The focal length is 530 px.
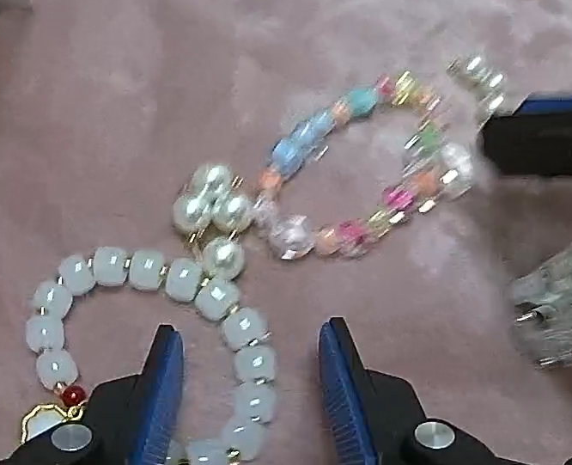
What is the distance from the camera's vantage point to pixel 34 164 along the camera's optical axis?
0.150m

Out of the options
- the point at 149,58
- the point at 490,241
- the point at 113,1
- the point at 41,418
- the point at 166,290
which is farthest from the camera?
the point at 113,1

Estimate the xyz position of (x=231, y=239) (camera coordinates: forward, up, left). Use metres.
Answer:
(0.144, -0.002, 0.015)

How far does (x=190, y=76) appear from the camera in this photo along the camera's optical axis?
0.179 meters

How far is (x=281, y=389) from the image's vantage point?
4.80 inches

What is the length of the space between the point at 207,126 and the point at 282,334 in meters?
0.074

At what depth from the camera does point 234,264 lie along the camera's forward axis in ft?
0.459

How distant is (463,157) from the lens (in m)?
0.174

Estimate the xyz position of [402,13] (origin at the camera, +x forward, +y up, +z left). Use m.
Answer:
(0.222, 0.099, -0.055)

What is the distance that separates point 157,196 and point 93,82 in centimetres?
5.7

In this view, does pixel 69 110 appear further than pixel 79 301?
Yes

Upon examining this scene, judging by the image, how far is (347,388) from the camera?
0.097 meters

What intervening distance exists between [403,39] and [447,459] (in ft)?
0.592

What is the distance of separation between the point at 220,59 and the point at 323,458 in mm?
140

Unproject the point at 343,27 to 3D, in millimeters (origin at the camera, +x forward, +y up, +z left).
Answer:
(208, 85, -25)

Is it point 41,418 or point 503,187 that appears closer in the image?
point 41,418

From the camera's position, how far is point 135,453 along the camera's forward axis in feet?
0.255

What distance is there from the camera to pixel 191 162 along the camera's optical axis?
0.158 metres

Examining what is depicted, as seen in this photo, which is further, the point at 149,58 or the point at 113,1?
the point at 113,1

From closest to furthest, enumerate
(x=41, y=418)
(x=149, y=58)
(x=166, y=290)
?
(x=41, y=418), (x=166, y=290), (x=149, y=58)

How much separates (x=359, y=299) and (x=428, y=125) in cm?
7.6

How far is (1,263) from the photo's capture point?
131 millimetres
